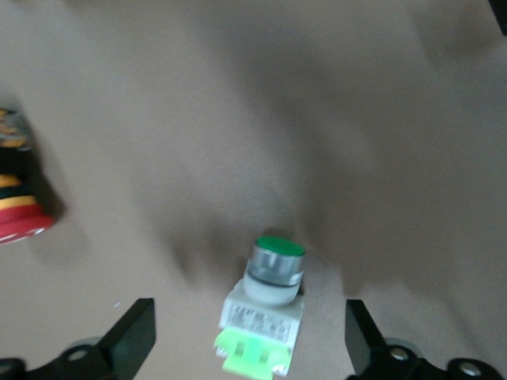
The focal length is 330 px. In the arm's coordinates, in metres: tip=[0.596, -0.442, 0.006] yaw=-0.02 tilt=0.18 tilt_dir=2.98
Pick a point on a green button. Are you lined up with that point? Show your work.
Green button: at (279, 245)
Spot straight below the gripper: (251, 307)
Offset right in the image ≈ 0.015 m
Offset up in the image ≈ 0.032 m
Image right, in the arm's axes = (cos(yaw), sin(yaw)) = (cos(-0.02), sin(-0.02)) = (1.000, -0.020)
Image up, in the arm's axes = (-sin(yaw), cos(yaw)) = (0.020, 1.000)
Move = offset right · image right + offset up · image up = 0.015 · (1.000, -0.020) + 0.032 · (0.020, 1.000) = (0.016, 0.032) m
Goal = tip + move = (0.596, -0.442) + (0.016, 0.032) = (0.612, -0.410) m
Length of the move = √(0.016² + 0.032²) = 0.036 m
Lined up (within 0.02 m)? 0.036 ≥ 0.02, so no
